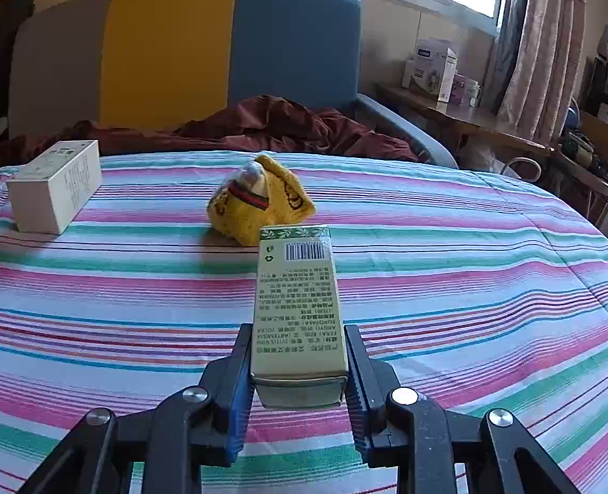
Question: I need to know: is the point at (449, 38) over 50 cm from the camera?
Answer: Yes

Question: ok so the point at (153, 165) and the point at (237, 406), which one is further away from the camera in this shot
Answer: The point at (153, 165)

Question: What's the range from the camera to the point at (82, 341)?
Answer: 14.6 cm

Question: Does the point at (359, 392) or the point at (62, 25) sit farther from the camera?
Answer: The point at (62, 25)

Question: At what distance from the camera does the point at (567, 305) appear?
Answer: 22.9 cm

